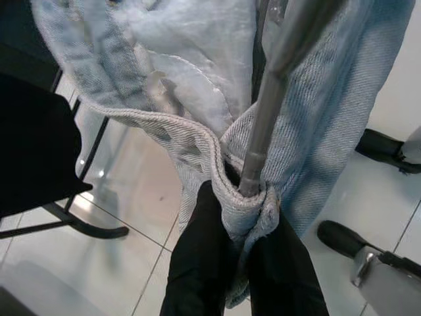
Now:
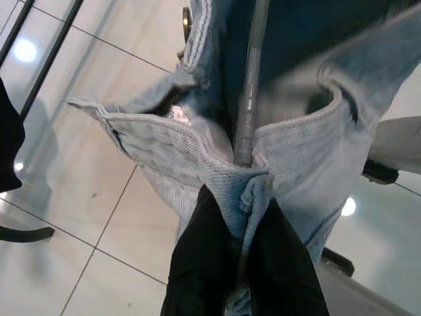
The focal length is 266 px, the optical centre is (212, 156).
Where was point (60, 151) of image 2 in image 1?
[132, 158]
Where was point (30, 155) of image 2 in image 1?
[109, 163]
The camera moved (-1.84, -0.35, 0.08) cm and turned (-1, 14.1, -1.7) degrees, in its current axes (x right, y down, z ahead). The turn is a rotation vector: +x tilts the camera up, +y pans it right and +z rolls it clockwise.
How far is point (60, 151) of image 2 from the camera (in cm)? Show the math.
Same point in image 1: (132, 158)
Lens distortion: small
Without the rotation = (132, 158) rotated by (1, -14.1, 1.7) degrees = (53, 150)
Disparity in x = 53 - 60 = -7 px, too small to triangulate
Estimated depth ~ 74.7 cm
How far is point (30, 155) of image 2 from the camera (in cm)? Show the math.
Same point in image 1: (109, 163)
Lens distortion: small
Without the rotation = (109, 163) rotated by (1, -14.1, 1.7) degrees = (24, 154)
Disparity in x = 24 - 30 = -6 px, too small to triangulate
Estimated depth ~ 75.6 cm
